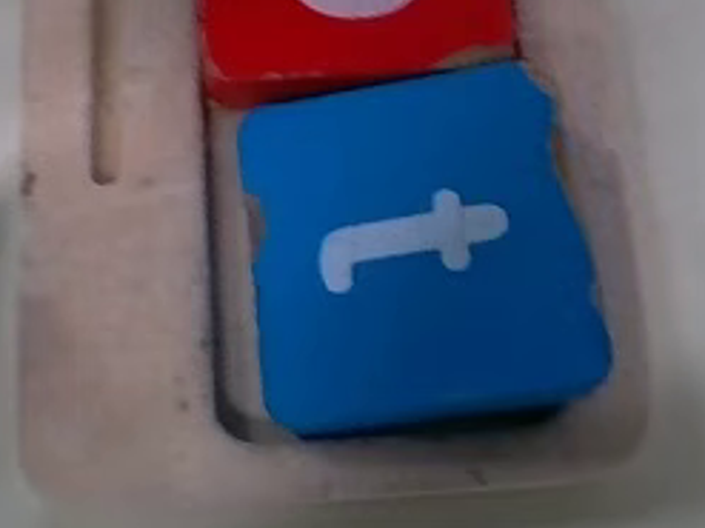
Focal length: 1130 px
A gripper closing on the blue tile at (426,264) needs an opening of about 1.1 in.
